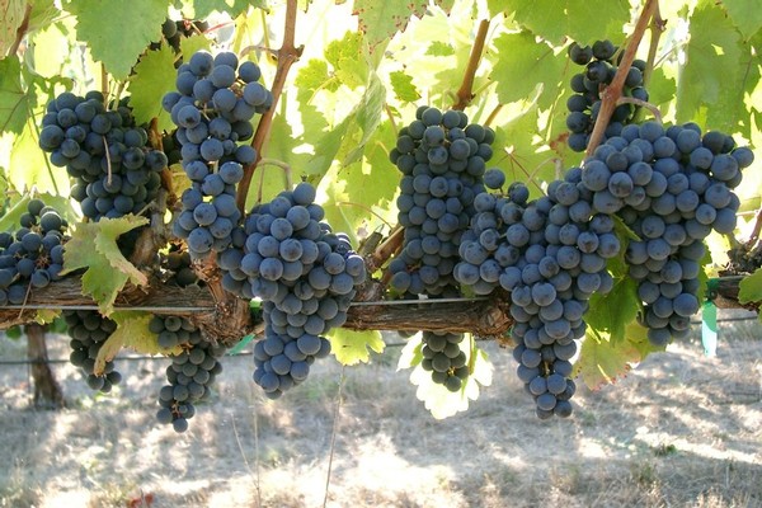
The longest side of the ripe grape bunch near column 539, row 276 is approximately 16.8 centimetres.
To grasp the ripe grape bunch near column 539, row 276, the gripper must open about 11.4 centimetres.
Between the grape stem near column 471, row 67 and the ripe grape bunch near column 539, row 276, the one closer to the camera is the ripe grape bunch.
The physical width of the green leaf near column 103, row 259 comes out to 7.5 centimetres.
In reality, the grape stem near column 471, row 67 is 0.8 centimetres wide.
